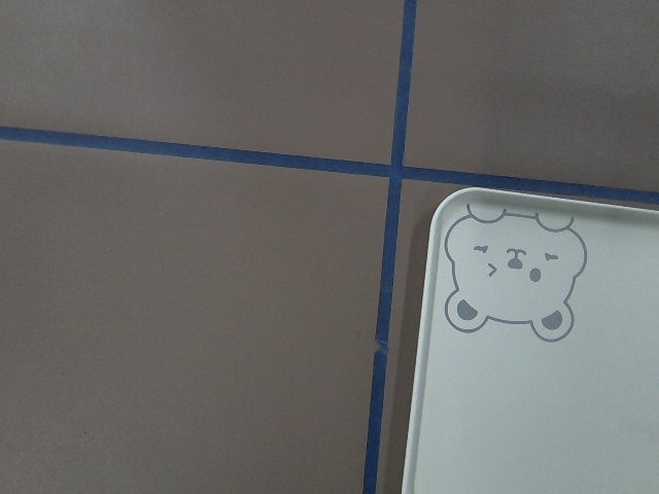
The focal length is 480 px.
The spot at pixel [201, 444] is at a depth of 35.9 centimeters.
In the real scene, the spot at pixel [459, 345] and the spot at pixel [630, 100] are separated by 24.1 centimeters, point to point.
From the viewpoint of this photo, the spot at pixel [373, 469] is 36.4 centimeters away.
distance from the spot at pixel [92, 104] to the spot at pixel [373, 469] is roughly 35.1 centimeters
